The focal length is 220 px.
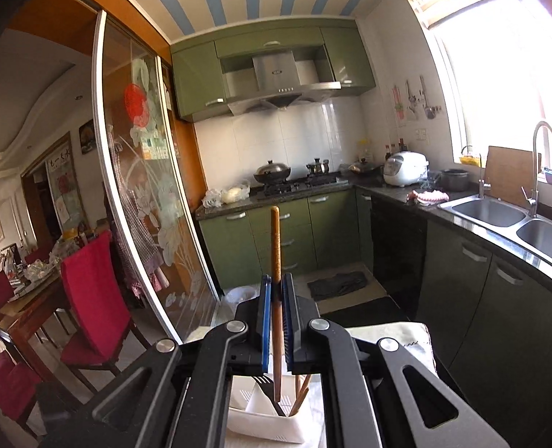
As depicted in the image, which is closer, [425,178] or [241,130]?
[425,178]

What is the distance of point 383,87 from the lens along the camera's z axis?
1564 mm

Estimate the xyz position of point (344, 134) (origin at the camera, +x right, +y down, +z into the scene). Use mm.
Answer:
(704, -927, 2104)

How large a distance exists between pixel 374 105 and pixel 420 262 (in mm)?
1601

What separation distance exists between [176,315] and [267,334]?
1208 millimetres

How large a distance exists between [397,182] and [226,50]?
5.639 ft

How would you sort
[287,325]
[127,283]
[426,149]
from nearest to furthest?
[287,325]
[127,283]
[426,149]

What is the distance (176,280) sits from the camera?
1.183 metres

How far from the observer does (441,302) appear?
78.1 cm

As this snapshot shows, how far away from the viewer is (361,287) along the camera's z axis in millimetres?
1657

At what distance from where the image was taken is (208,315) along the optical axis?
59.99 inches

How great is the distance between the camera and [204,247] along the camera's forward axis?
184.1 centimetres

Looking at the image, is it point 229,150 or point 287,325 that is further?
point 229,150

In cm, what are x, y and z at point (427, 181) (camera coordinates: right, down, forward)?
(97.4, -27.7, 118.5)

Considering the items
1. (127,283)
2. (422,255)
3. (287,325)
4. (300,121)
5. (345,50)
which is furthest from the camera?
(300,121)

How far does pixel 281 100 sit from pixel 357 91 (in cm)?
77.2

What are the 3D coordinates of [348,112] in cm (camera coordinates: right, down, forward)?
(76.2, -116.2, 204.3)

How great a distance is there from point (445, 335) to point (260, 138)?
2131 millimetres

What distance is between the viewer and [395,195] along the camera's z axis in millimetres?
1172

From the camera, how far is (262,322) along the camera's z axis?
8.3 cm

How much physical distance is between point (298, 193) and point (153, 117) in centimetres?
120.2

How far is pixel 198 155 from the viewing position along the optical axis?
2.058 meters

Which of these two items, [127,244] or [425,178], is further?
[425,178]
